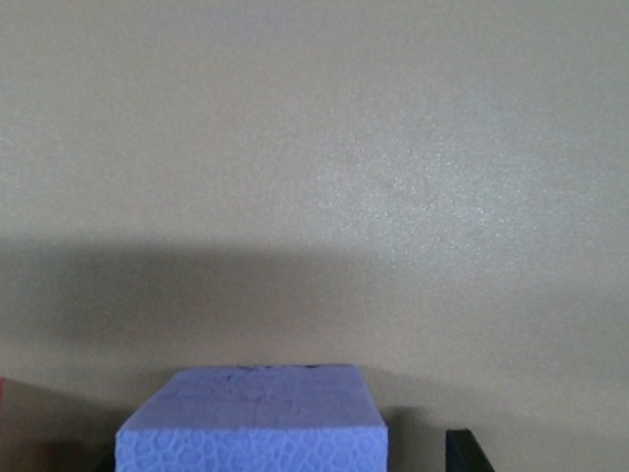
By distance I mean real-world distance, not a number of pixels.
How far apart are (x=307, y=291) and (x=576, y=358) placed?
3.72 inches

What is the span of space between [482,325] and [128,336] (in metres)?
0.12

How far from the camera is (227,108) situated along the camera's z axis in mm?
164

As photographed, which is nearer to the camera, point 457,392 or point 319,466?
point 319,466

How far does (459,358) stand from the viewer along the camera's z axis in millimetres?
166

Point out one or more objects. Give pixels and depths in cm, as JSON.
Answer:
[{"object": "purple block", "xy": [253, 463], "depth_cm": 10.9}]

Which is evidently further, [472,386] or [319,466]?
[472,386]

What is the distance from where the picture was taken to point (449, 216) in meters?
0.17

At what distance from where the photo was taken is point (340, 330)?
6.49 inches

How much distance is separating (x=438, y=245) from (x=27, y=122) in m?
0.14

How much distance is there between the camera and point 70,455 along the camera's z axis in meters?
0.16

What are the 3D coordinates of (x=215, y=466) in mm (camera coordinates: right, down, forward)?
(-22, 51, 110)

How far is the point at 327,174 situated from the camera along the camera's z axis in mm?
165

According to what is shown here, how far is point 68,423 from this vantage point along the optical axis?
0.534 ft

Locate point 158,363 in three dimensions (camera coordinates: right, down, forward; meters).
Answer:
(-0.051, 0.041, 0.163)

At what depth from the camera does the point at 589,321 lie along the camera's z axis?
0.17 meters

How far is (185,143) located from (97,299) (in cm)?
5.8
